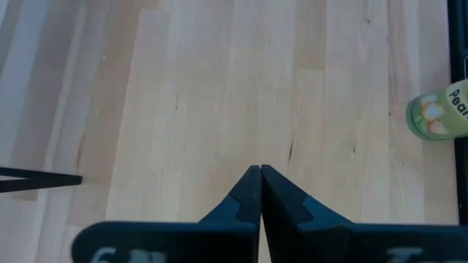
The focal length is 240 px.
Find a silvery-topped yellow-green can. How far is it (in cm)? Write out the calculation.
Location: (437, 109)
Endpoints: (435, 91), (442, 139)
Span in the image = sqrt((442 - 435)**2 + (139 - 91)**2) = 49 px
Physical span ~ 6.3 cm
Depth = focal length * physical span / span in the image = 240 * 6.3 / 49 = 30.9 cm
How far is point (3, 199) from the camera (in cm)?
31.2
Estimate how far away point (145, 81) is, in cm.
34.0
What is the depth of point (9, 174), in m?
0.316
